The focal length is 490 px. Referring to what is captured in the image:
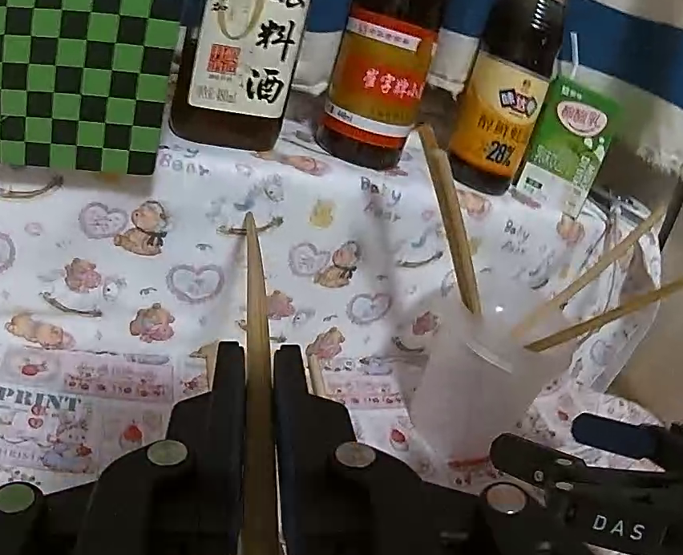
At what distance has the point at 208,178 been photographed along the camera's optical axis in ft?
0.858

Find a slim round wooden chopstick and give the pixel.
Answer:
(256,378)

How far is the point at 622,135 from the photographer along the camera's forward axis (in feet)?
1.267

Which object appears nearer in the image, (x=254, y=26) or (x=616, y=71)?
(x=254, y=26)

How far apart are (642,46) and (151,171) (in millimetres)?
422

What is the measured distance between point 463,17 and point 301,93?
13.6cm

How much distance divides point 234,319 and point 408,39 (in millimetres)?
217

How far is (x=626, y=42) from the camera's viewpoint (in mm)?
368

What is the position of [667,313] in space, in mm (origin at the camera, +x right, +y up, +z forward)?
(369, -48, 465)

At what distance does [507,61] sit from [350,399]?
0.873 ft

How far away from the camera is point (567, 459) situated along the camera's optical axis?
0.195m

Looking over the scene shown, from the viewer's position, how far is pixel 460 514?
2.96 inches

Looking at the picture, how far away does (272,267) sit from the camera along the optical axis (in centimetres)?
31.3

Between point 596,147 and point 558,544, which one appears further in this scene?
point 596,147

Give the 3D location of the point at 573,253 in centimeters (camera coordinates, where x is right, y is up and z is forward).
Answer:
(21.8, 1.8, 42.4)

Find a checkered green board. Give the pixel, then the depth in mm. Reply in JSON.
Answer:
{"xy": [15, 33], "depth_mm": 159}

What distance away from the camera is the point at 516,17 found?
0.994ft

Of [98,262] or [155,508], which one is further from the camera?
[98,262]

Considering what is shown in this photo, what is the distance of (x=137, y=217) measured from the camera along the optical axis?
26.0 cm
